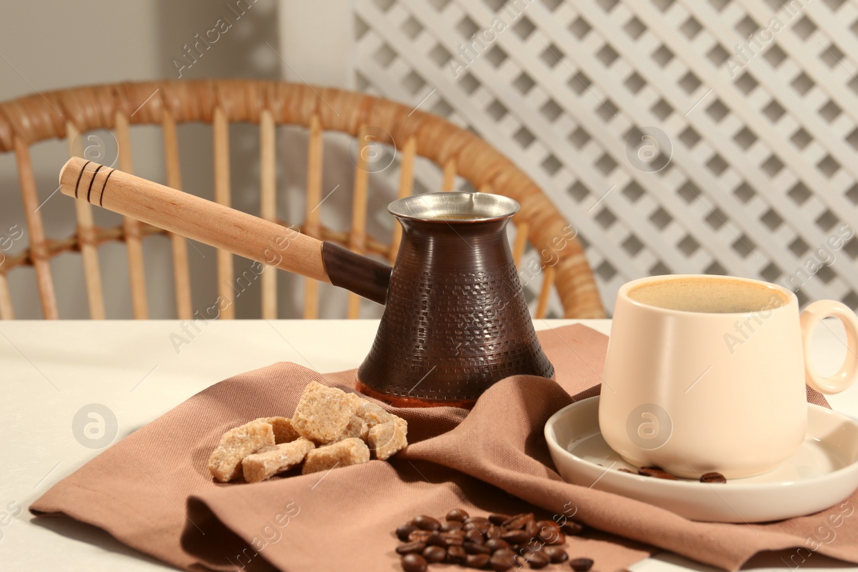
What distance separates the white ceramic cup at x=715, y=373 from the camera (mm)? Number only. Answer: 649
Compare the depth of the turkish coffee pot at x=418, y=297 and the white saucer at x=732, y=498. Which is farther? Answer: turkish coffee pot
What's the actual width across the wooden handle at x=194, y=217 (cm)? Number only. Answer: 2.1
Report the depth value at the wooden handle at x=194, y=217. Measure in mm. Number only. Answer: 779
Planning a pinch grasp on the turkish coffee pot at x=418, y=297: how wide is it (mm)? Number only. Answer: 97
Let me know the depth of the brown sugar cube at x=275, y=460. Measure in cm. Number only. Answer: 67.8
